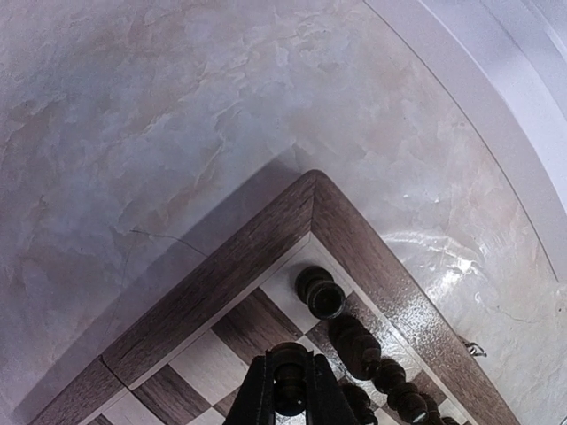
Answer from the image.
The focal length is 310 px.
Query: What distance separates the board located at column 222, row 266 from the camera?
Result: Around 13.3 cm.
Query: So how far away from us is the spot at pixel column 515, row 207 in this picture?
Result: Roughly 17.1 cm from the viewpoint.
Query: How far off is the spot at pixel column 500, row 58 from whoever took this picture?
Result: Estimated at 17.3 cm.
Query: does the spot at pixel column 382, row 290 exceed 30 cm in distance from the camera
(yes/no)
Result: No
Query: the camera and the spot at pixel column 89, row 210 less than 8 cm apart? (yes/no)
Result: No
